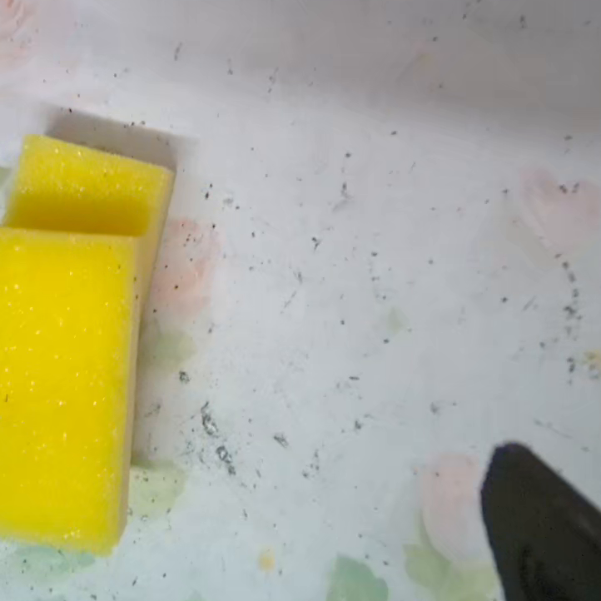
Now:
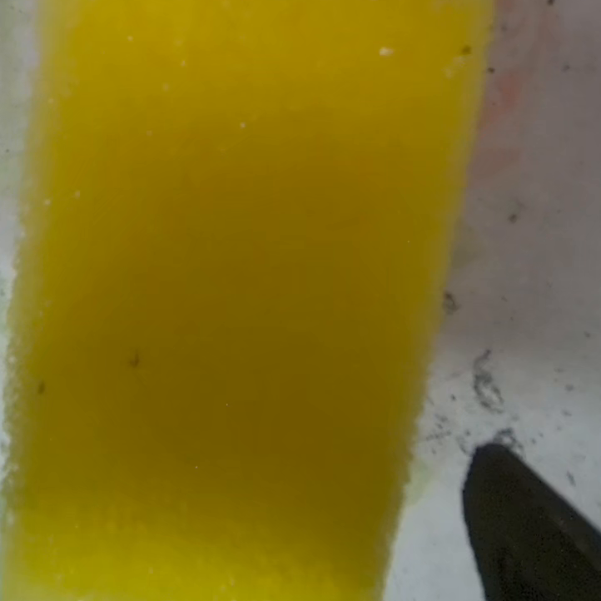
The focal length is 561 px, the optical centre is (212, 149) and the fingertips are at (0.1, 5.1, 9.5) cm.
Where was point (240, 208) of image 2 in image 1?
[45, 333]
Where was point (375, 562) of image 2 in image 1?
[110, 498]
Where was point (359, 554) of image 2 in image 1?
[100, 494]
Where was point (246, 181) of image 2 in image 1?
[47, 322]
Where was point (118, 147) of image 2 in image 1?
[0, 310]
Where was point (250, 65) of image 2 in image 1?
[46, 277]
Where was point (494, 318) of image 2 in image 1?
[208, 384]
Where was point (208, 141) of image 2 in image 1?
[32, 307]
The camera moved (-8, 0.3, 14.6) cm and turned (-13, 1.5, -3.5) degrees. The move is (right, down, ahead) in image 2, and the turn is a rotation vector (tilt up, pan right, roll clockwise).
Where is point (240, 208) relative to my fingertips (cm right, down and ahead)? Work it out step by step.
Same point in image 1: (45, 333)
Lens distortion: small
With the camera's turn undone = (45, 333) rotated by (13, -1.5, 3.5) degrees = (30, 190)
Parallax in x = 30 - 240 = -210 px
Pixels from centre = 30 - 212 = -182 px
Depth = (focal length · move right - pixels from centre · move ahead) / parallax = (561 · (-8) - (-182) · 14.6) / (-210) = (-4488 - (-2657.2)) / (-210) = -1830.8 / (-210) = 8.7 cm
Right of the camera = (x - centre x) · depth / focal length = (240 - 212) · 8.7 / 561 = 0.4 cm
Down from the camera = (y - centre y) · depth / focal length = (208 - 149) · 8.7 / 561 = 0.9 cm
Offset = (right, down, depth) - fingertips = (0.4, 0.9, 8.7) - (0.1, 5.1, 9.5) = (0.3, -4.2, -0.8) cm
Would the fingertips close on that exact spot? no
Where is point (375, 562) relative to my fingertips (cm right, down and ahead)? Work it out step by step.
Same point in image 1: (110, 498)
Lens distortion: small
With the camera's turn undone = (110, 498) rotated by (13, -1.5, 3.5) degrees = (90, 336)
Parallax in x = 90 - 375 = -285 px
Pixels from centre = 90 - 212 = -122 px
Depth = (focal length · move right - pixels from centre · move ahead) / parallax = (561 · (-8) - (-122) · 14.6) / (-285) = (-4488 - (-1781.2)) / (-285) = -2706.8 / (-285) = 9.5 cm
Right of the camera ≈ 2.8 cm
Down from the camera ≈ 6.5 cm
Offset = (right, down, depth) - fingertips = (2.8, 6.5, 9.5) - (0.1, 5.1, 9.5) = (2.7, 1.4, 0.0) cm
Would the fingertips close on that exact spot? maybe
